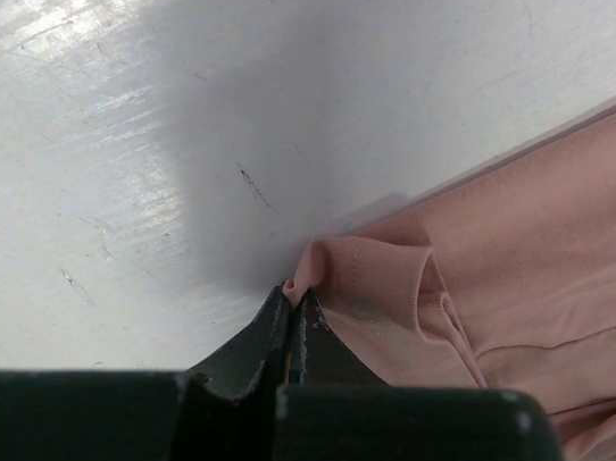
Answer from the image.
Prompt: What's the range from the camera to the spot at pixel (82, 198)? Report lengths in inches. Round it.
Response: About 5 in.

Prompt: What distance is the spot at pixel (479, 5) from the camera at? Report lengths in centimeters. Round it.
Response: Looks like 11 cm.

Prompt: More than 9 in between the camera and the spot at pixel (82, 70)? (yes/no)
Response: no

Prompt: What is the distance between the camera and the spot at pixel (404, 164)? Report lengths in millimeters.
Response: It's roughly 131 mm from the lens.

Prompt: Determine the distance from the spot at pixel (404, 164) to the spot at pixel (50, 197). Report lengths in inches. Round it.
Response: Around 4 in.

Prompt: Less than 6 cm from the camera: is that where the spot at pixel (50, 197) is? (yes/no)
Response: no

